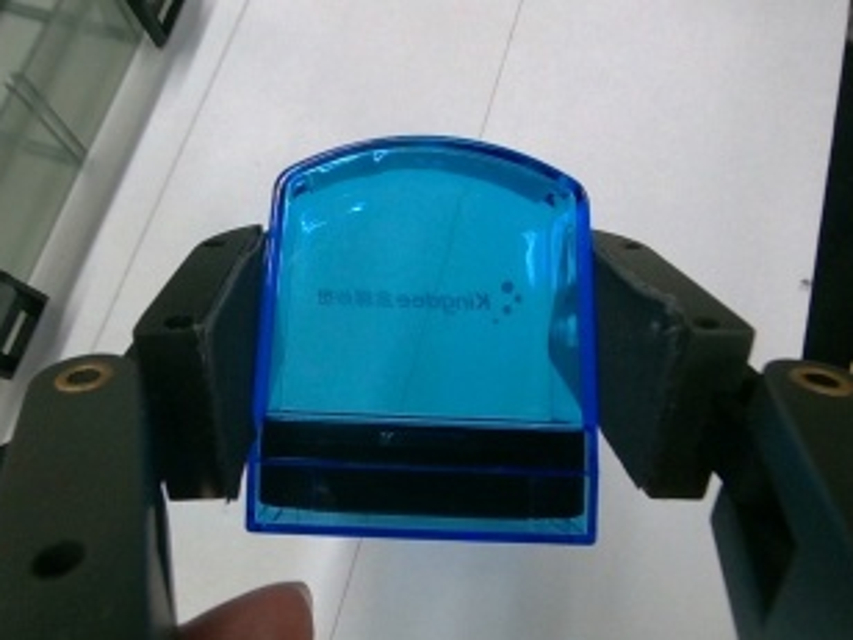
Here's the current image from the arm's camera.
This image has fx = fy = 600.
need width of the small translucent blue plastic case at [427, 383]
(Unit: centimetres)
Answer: Approximately 4.9 centimetres.
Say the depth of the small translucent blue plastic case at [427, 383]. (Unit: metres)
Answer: It's 0.086 metres away.
